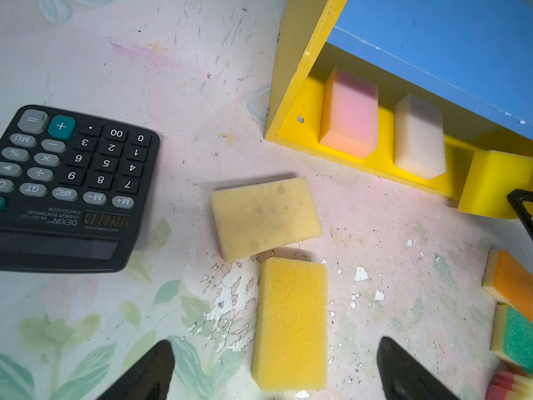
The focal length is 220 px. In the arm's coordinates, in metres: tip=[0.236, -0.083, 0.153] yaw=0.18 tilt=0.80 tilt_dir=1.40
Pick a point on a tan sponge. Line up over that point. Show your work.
Tan sponge: at (262, 219)
Spot straight below the gripper: (221, 313)
Offset right in the image ≈ 0.034 m
Offset up in the image ≈ 0.088 m
Image right, in the arm's axes = (cos(yaw), sin(yaw)) = (cos(0.18), sin(0.18)) = (0.984, 0.179)
Image up, in the arm's axes = (-sin(yaw), cos(yaw)) = (-0.179, 0.984)
Move = offset right × image right + offset up × image up = 0.034 × (0.984, 0.179) + 0.088 × (-0.179, 0.984) = (0.018, 0.093) m
New position = tip + move = (0.236, -0.083) + (0.018, 0.093) = (0.254, 0.010) m
Length of the move = √(0.018² + 0.093²) = 0.095 m
Already lined up (within 0.02 m)? 0.095 ≥ 0.02, so no
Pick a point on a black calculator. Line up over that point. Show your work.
Black calculator: at (59, 187)
Spot straight below the gripper: (221, 313)
Offset right in the image ≈ -0.144 m
Offset up in the image ≈ 0.101 m
Image right, in the arm's axes = (cos(yaw), sin(yaw)) = (cos(0.18), sin(0.18)) = (0.984, 0.179)
Image up, in the arm's axes = (-sin(yaw), cos(yaw)) = (-0.179, 0.984)
Move = offset right × image right + offset up × image up = -0.144 × (0.984, 0.179) + 0.101 × (-0.179, 0.984) = (-0.160, 0.074) m
New position = tip + move = (0.236, -0.083) + (-0.160, 0.074) = (0.076, -0.009) m
Length of the move = √((-0.160)² + 0.074²) = 0.176 m
Already lined up (within 0.02 m)? 0.176 ≥ 0.02, so no
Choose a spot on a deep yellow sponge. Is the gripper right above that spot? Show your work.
Deep yellow sponge: at (290, 322)
Spot straight below the gripper: (221, 313)
Offset right in the image ≈ 0.064 m
Offset up in the image ≈ -0.008 m
Image right, in the arm's axes = (cos(yaw), sin(yaw)) = (cos(0.18), sin(0.18)) = (0.984, 0.179)
Image up, in the arm's axes = (-sin(yaw), cos(yaw)) = (-0.179, 0.984)
Move = offset right × image right + offset up × image up = 0.064 × (0.984, 0.179) + (-0.008) × (-0.179, 0.984) = (0.064, 0.004) m
New position = tip + move = (0.236, -0.083) + (0.064, 0.004) = (0.300, -0.079) m
Length of the move = √(0.064² + 0.004²) = 0.064 m
Lined up (within 0.02 m)? 0.064 ≥ 0.02, so no
